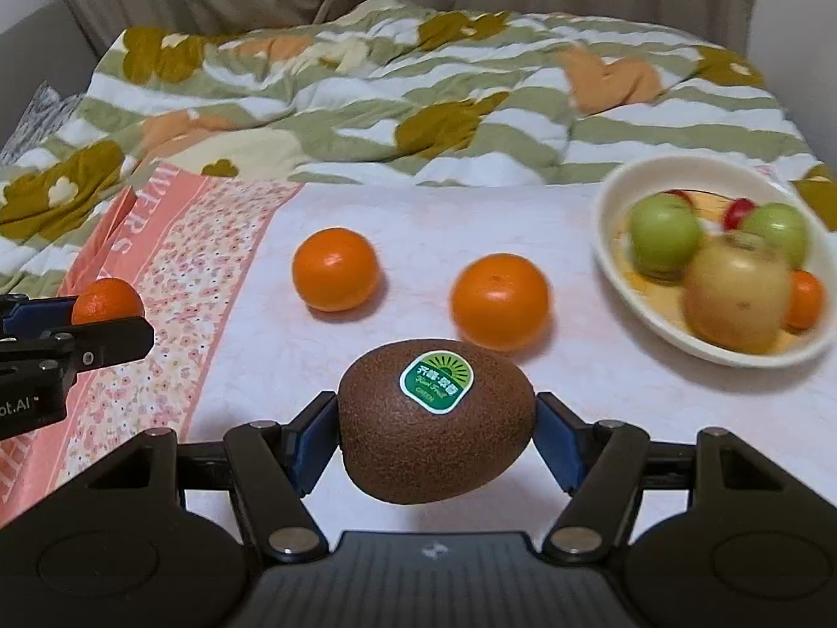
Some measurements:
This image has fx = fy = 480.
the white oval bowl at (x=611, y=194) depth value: 12.9 inches
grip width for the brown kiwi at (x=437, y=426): 2.1 inches
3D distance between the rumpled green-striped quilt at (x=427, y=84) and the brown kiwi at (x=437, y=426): 34.3 inches
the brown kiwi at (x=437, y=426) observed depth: 4.6 inches
